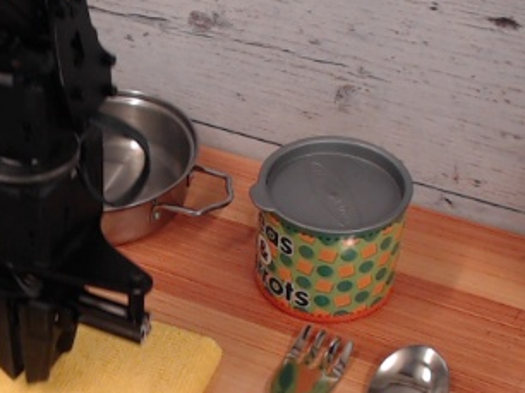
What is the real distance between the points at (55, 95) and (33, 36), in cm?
2.5
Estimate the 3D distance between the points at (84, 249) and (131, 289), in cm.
2.9
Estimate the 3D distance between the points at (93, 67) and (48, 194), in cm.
4.8
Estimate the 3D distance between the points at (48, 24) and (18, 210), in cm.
7.9
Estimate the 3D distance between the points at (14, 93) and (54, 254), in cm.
7.1
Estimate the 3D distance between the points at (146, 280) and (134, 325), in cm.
2.0
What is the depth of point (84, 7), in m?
0.342
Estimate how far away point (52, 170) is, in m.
0.366
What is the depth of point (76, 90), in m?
0.354
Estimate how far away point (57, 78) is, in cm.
34.2
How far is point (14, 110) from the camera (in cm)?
35.4
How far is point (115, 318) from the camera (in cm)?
40.3
